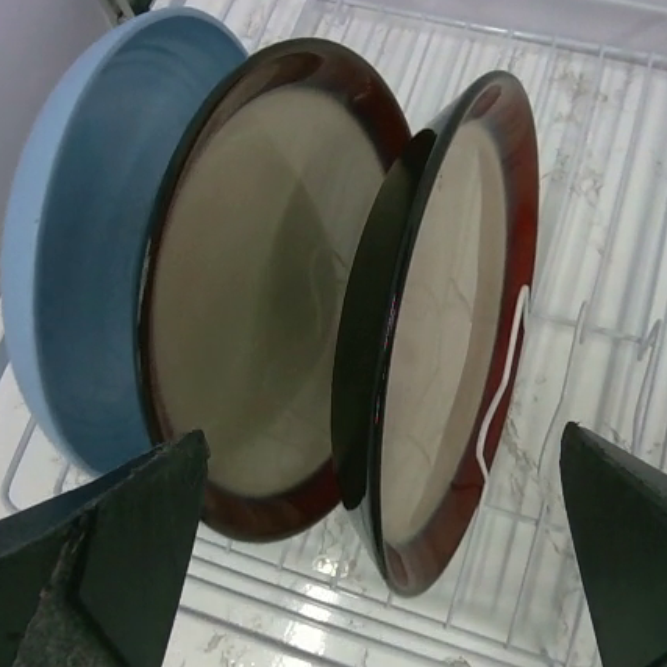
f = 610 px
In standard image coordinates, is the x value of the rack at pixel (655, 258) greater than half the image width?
Yes
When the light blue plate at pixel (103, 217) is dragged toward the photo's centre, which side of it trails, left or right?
Left
